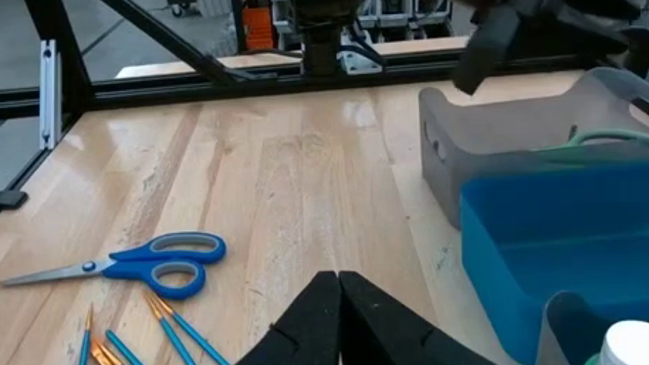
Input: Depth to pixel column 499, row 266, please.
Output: 28.6 centimetres or so.
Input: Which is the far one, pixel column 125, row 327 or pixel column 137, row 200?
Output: Pixel column 137, row 200.
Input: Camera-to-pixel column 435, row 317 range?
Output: Pixel column 435, row 317 sits about 32.5 centimetres away.
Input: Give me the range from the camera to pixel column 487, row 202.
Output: Around 35.2 centimetres.
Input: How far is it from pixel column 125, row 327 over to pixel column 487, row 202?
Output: Just about 28.7 centimetres.
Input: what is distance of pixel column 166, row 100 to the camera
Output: 66.6 centimetres or so.
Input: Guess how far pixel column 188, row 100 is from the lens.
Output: The camera is 66.7 centimetres from pixel column 188, row 100.
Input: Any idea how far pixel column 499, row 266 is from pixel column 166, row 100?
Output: Somewhere around 53.7 centimetres.
